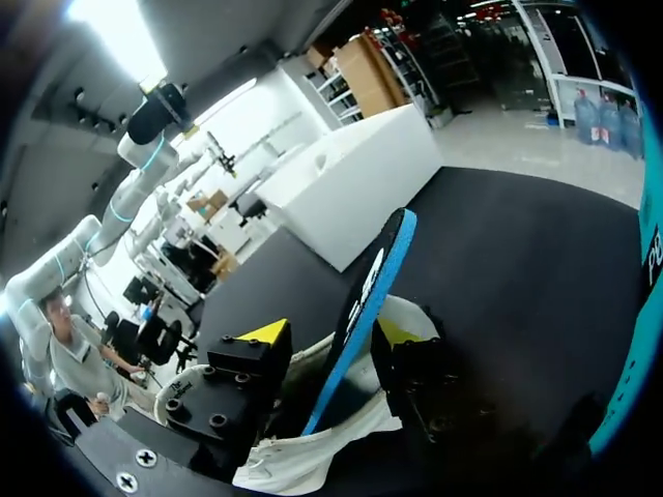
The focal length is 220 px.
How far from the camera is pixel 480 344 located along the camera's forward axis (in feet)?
0.502

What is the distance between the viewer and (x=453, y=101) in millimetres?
2788

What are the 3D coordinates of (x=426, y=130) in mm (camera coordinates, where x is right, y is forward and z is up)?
(176, 345, 210)

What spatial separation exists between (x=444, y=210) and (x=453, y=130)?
2742 millimetres

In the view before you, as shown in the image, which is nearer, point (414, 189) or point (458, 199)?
point (458, 199)

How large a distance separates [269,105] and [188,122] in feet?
15.268

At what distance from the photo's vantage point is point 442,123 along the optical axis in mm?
2439

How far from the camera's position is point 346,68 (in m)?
2.597

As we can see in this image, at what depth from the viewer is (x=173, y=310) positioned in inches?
77.29

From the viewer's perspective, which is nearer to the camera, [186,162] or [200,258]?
[186,162]

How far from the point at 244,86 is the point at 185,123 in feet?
15.530

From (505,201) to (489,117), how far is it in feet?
9.626

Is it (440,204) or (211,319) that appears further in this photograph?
(211,319)

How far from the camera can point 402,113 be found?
0.311 metres

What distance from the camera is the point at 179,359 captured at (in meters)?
1.668

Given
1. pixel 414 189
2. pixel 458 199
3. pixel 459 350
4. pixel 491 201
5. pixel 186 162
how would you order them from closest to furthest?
1. pixel 459 350
2. pixel 491 201
3. pixel 458 199
4. pixel 414 189
5. pixel 186 162

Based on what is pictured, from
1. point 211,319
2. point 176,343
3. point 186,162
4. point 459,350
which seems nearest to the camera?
point 459,350

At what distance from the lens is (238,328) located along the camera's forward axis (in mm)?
401

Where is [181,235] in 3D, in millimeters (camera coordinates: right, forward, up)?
(-3032, 3687, 161)

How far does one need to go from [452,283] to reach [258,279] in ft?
1.426

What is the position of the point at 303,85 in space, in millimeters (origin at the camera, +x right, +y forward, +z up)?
(-633, 3869, 3458)

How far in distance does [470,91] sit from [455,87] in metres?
0.442

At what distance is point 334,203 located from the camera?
0.303 meters
